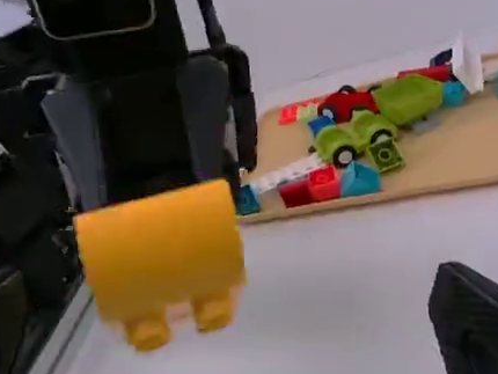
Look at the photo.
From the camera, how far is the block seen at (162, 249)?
9.4cm

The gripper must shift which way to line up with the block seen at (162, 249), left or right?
left

